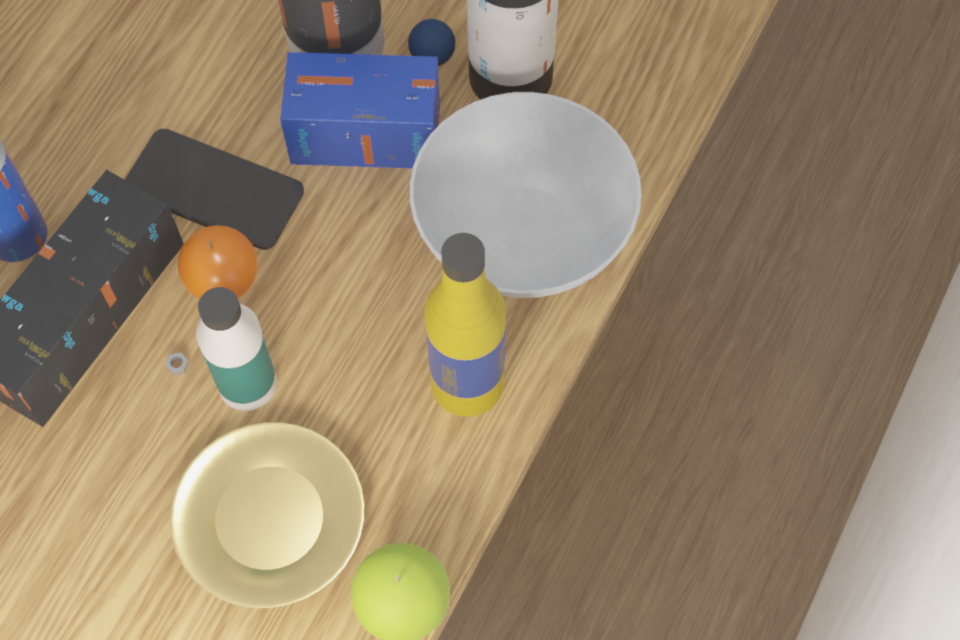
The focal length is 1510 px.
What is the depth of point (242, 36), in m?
1.387
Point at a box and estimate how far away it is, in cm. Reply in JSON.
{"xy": [358, 108], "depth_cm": 126.6}
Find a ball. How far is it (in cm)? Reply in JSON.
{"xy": [432, 40], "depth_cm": 133.6}
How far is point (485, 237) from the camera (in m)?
1.293
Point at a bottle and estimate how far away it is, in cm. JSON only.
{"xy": [235, 350], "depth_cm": 113.3}
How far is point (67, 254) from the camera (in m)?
1.210
